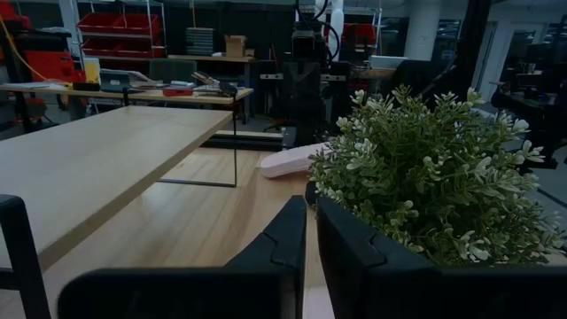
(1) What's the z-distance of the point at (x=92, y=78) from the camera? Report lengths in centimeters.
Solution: around 245 centimeters
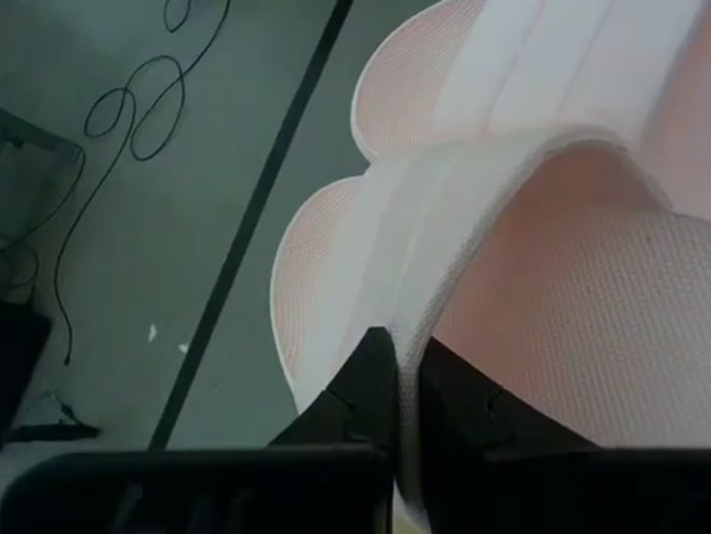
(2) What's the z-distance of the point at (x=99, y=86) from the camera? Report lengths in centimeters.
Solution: around 234 centimeters
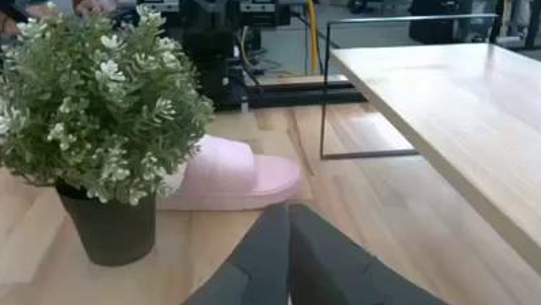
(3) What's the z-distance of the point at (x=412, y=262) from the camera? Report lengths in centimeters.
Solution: around 40 centimeters
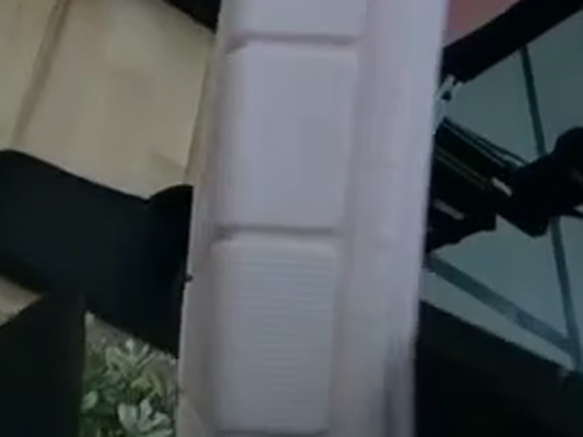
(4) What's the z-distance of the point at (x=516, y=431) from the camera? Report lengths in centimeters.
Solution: around 7 centimeters
